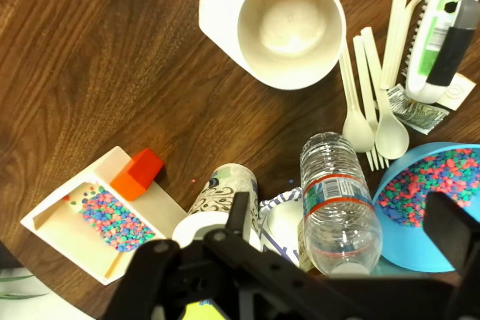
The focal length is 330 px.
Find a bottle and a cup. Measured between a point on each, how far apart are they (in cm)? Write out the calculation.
Bottle: pixel (342, 227), depth ≈ 23.7 cm
Cup: pixel (290, 30), depth ≈ 32.6 cm
Difference in the image plane ≈ 18.2 cm
Depth difference = 32.6 - 23.7 = 8.9 cm
Total distance = √(difference in the image plane² + depth difference²) = √(18.2² + 8.9²) = 20.3 cm
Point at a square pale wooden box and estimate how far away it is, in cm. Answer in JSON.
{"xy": [54, 220], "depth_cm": 41.8}
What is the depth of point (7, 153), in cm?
41.4
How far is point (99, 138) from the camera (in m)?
0.401
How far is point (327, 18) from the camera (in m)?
0.300
